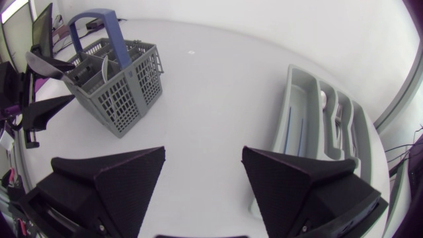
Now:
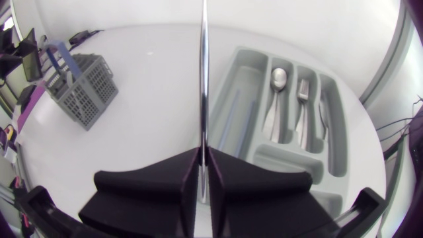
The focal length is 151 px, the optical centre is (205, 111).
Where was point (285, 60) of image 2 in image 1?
[328, 84]
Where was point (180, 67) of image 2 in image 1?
[231, 75]
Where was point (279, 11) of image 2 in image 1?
[315, 33]
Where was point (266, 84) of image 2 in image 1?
[319, 105]
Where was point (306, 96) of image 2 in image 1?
[340, 119]
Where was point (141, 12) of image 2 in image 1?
[173, 8]
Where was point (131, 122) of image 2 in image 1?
[186, 131]
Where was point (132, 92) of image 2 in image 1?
[180, 96]
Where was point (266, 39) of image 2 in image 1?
[301, 59]
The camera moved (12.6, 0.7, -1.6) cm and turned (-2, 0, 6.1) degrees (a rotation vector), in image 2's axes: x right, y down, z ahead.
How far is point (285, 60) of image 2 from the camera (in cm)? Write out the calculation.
Same point in image 1: (328, 84)
Lens distortion: too large to triangulate
Depth ≈ 31.5 cm
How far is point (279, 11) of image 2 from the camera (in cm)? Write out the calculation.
Same point in image 1: (315, 33)
Lens distortion: too large to triangulate
Depth ≈ 42.6 cm
